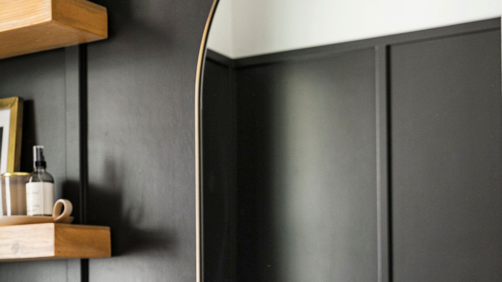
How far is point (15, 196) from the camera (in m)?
1.688
